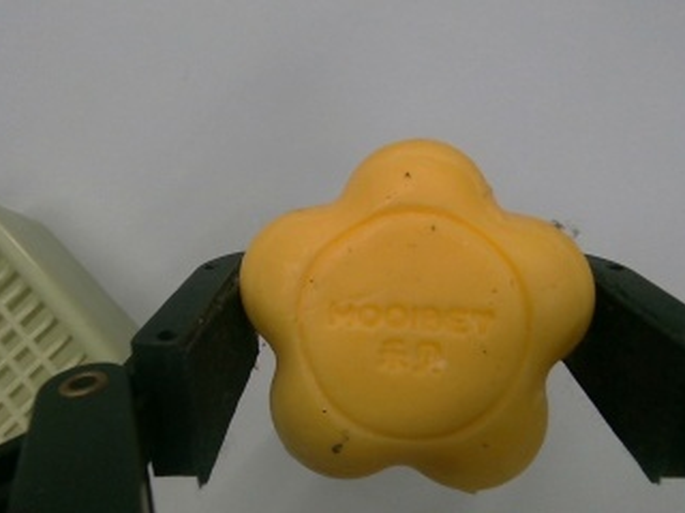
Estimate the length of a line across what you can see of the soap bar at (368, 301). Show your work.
Physical span ≈ 5.1 cm
Opposite edges: (246, 254), (547, 372)
Span in pixels = sqrt((547 - 246)^2 + (372 - 254)^2) = 323 px
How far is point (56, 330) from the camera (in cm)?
16.8
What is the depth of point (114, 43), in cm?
23.1
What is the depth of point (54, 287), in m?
0.158
